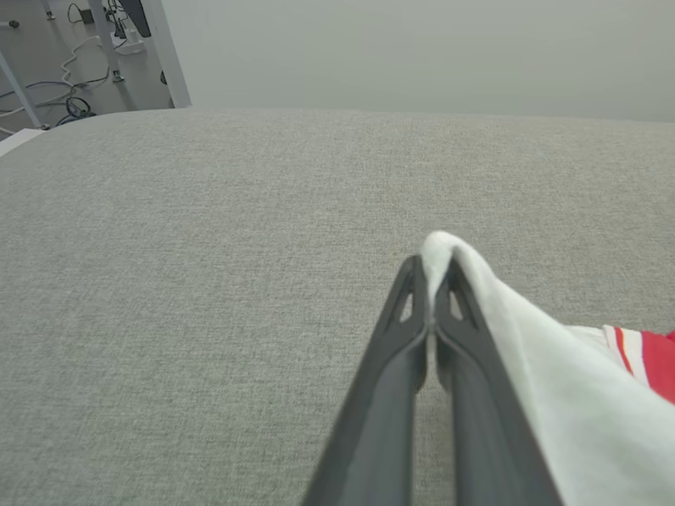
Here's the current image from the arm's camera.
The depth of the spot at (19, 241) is 28.3 cm.
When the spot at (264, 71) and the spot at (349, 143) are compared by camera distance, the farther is the spot at (264, 71).
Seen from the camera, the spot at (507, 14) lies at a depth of 51.9 cm.
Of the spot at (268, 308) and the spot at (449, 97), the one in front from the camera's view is the spot at (268, 308).
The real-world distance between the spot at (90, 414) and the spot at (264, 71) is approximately 56.4 cm.
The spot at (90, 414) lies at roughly 19.1 cm from the camera.
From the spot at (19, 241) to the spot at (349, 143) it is 22.5 cm.
